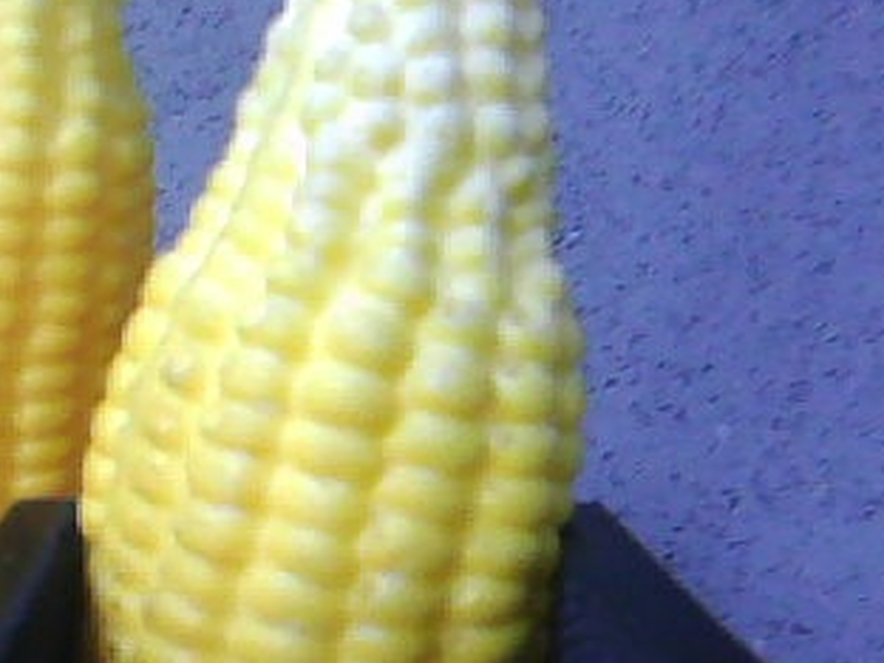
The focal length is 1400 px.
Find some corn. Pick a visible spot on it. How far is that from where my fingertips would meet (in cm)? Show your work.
Where the fingertips would meet: pixel (317, 607), depth: about 12.0 cm
Corn: pixel (335, 440), depth: about 8.9 cm
Forward = object depth - fingertip depth = 8.9 - 12.0 = -3.1 cm
Right of the fingertips: about 0.1 cm
Down from the fingertips: about -1.8 cm
Total distance = sqrt(forward^2 + right^2 + down^2) = sqrt((-3.1)^2 + 0.1^2 + (-1.8)^2) = 3.6 cm
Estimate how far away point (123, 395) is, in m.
0.100
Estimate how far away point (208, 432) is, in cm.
9.1
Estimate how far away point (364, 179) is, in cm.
9.1
